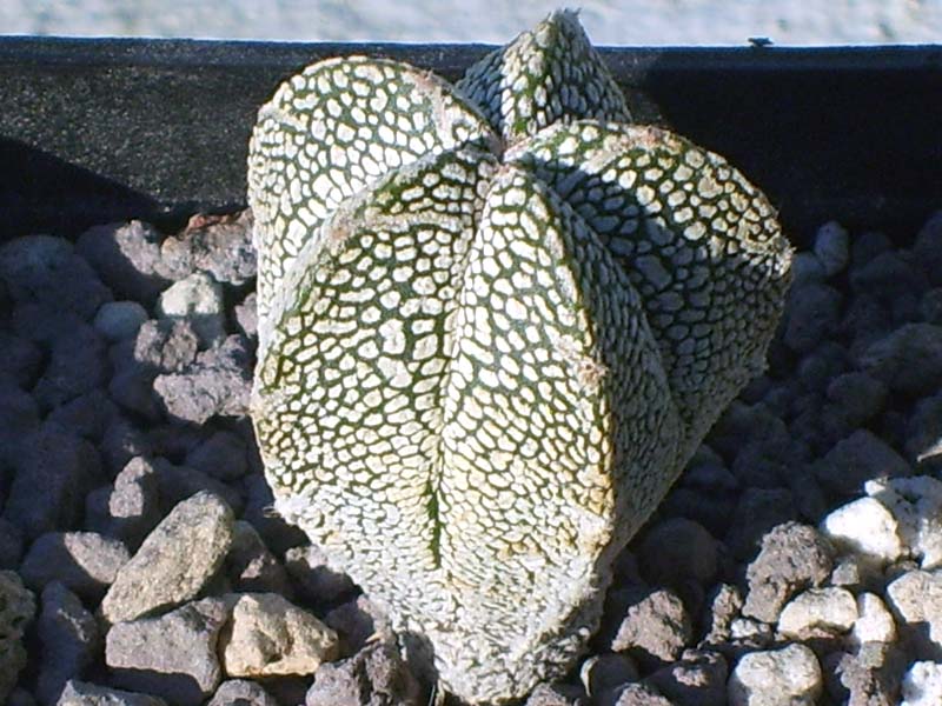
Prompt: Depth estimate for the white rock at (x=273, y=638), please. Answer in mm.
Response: Maybe 218 mm.

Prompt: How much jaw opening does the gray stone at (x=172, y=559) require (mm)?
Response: roughly 7 mm

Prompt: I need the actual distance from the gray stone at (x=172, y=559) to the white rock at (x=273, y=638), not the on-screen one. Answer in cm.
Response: It's about 1.2 cm.

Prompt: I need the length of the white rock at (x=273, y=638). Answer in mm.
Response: around 10 mm

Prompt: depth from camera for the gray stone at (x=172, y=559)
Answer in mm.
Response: Estimated at 220 mm.

